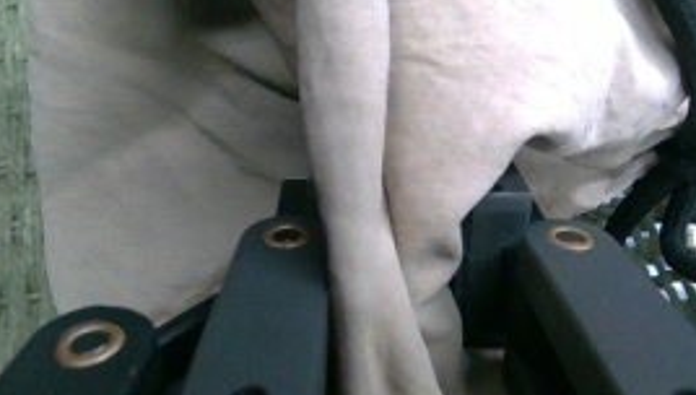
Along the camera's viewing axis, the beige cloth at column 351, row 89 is 2.9 in out.
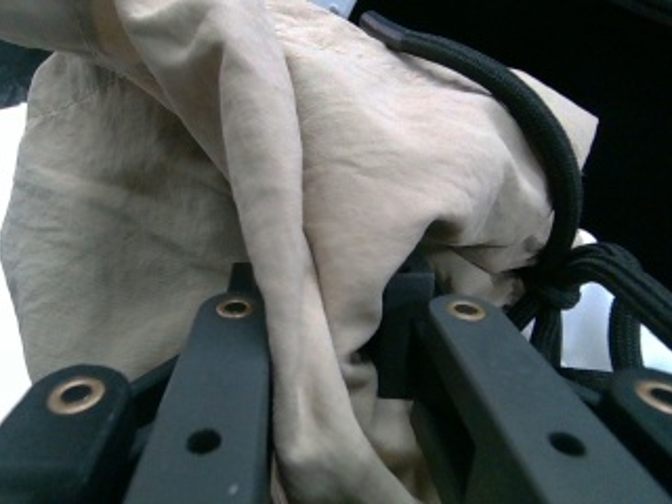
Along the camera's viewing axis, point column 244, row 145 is 2.9 in out.
